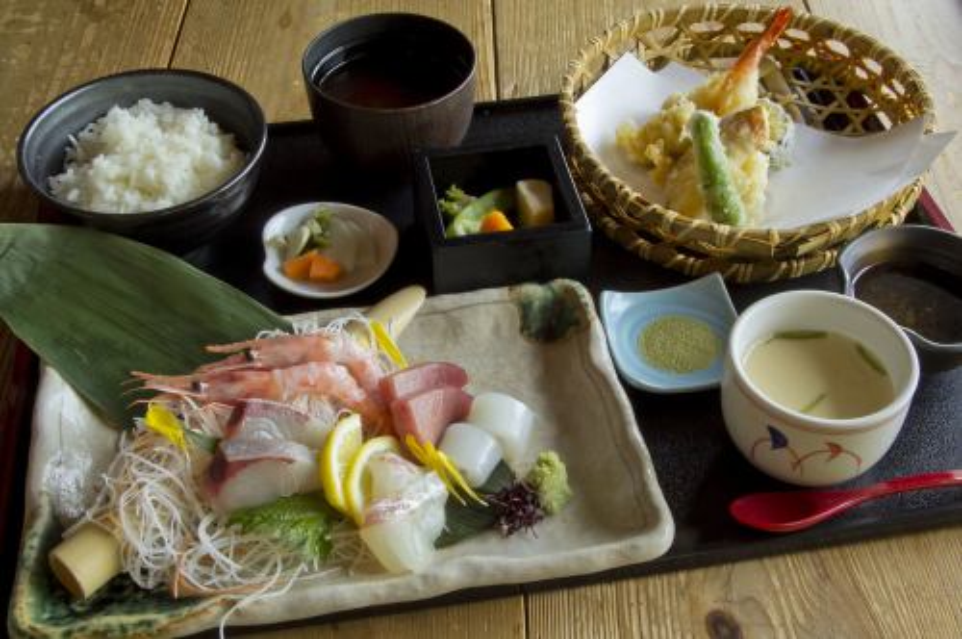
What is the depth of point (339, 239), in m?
0.546
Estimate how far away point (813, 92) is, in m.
0.611
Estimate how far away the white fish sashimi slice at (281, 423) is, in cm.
42.6
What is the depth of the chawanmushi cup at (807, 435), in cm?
42.3
